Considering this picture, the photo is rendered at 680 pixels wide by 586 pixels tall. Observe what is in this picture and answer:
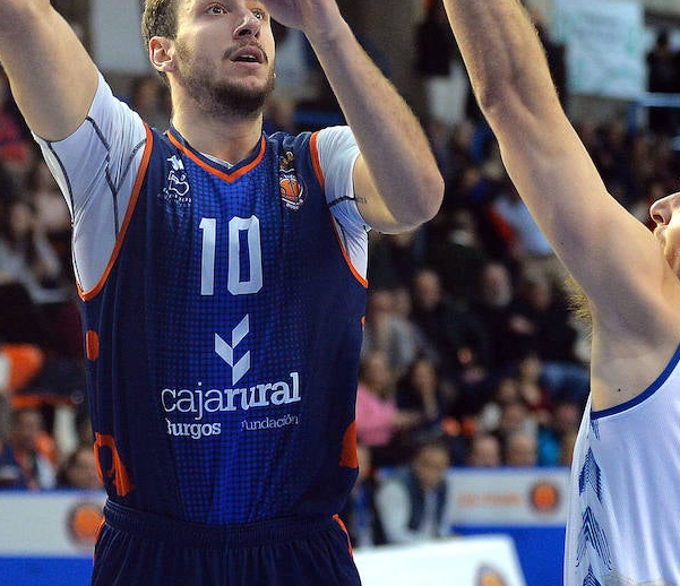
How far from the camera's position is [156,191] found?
392 cm

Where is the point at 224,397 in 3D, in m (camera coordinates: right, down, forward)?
(-0.21, 0.19, 3.84)

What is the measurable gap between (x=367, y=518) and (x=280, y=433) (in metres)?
9.51

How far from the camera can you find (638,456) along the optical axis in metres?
3.07

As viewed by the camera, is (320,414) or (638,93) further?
(638,93)

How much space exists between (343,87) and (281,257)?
447 millimetres

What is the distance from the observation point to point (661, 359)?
306 centimetres

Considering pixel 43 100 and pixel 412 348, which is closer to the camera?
pixel 43 100

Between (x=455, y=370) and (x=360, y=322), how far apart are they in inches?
503

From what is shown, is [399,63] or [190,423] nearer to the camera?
[190,423]

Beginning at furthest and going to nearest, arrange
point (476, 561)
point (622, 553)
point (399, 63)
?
point (399, 63)
point (476, 561)
point (622, 553)

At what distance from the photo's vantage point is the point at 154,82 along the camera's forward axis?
56.5 ft

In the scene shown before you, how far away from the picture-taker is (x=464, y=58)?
3044 millimetres

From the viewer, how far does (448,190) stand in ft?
64.5

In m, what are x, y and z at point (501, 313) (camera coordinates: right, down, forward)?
(1.34, 0.17, 17.67)

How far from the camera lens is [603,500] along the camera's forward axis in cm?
311

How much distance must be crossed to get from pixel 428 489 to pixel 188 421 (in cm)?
950

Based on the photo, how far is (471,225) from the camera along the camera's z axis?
19.1 metres

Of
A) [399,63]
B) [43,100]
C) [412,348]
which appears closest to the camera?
[43,100]

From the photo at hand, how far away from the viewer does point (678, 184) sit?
68.9ft

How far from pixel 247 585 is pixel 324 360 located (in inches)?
17.0

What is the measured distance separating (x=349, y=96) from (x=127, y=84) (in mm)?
15503

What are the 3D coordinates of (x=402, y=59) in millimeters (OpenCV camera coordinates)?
(638, -2394, 21927)
